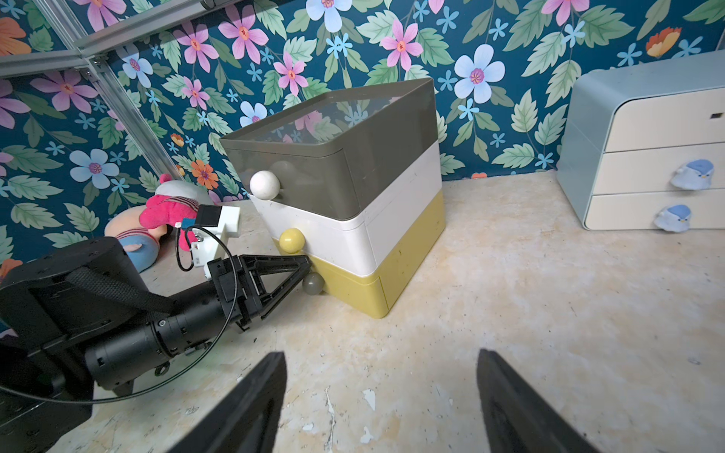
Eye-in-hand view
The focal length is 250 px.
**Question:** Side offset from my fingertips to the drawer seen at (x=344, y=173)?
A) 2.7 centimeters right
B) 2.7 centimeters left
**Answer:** B

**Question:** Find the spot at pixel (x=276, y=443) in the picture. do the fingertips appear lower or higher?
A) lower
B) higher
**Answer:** B

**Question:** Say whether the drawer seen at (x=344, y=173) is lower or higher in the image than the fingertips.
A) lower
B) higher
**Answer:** B

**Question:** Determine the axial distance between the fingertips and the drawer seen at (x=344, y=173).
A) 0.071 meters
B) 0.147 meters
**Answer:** B

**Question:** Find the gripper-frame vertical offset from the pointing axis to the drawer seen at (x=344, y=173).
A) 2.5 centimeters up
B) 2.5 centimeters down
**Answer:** A

